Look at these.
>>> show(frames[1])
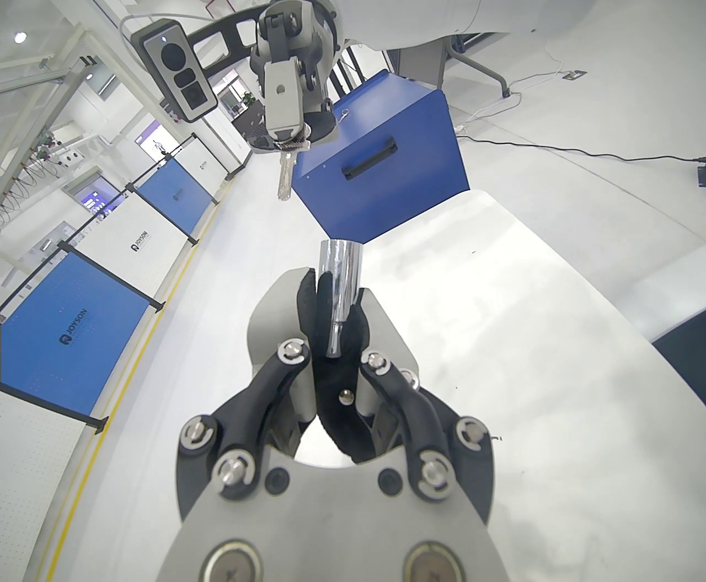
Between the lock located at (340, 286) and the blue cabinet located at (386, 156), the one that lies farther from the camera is the blue cabinet.
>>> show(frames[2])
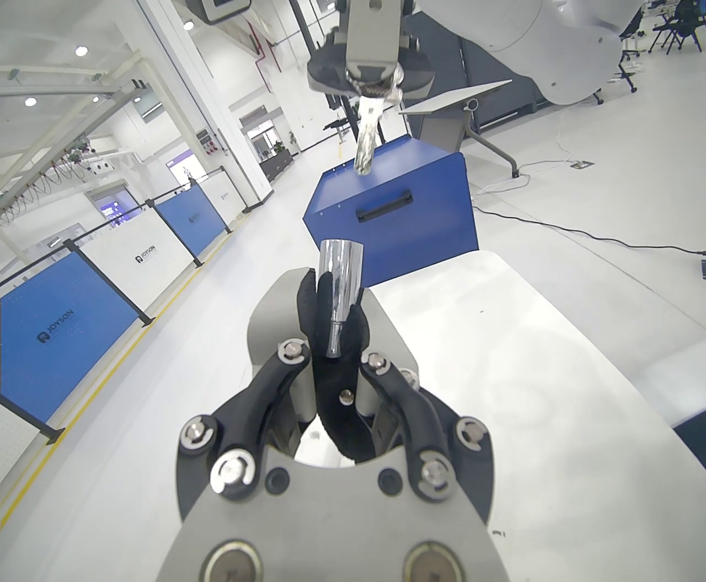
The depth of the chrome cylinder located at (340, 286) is 0.11 meters.
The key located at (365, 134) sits 0.11 meters from the camera.
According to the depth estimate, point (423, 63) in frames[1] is 2.04 meters from the camera.
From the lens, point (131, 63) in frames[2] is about 4.11 meters away.
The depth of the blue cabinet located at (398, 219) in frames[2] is 0.67 meters.
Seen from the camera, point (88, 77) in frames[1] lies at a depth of 3.98 meters.
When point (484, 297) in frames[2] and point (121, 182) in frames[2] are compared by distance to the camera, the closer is point (484, 297) in frames[2].
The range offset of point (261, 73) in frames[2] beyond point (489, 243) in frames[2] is 4.11 meters.
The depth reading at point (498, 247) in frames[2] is 1.59 meters.
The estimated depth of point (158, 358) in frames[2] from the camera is 2.32 meters.
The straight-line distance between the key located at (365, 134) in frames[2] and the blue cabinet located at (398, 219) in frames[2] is 0.59 meters.
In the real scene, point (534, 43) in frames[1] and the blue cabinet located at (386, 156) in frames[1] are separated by 3.20 meters, point to point.
